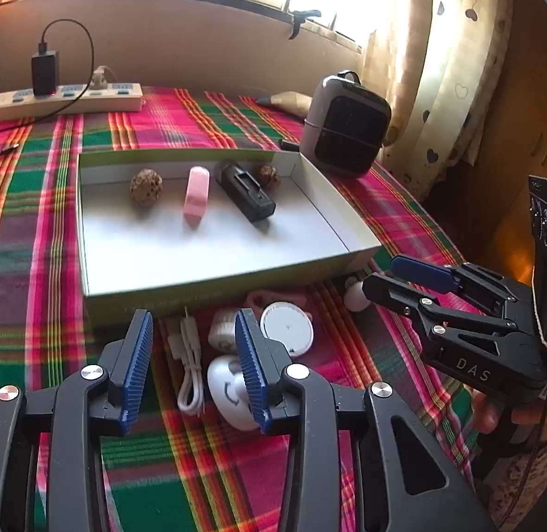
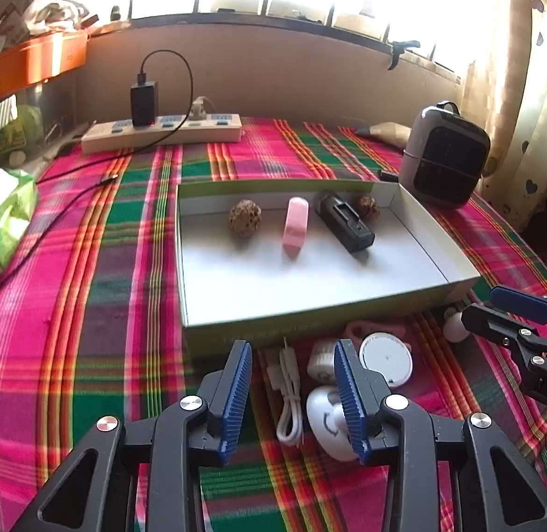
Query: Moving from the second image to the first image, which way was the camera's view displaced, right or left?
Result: Right.
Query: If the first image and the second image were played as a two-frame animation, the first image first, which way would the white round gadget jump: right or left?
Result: Right.
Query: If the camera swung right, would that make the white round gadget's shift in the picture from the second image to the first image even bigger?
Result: Yes.
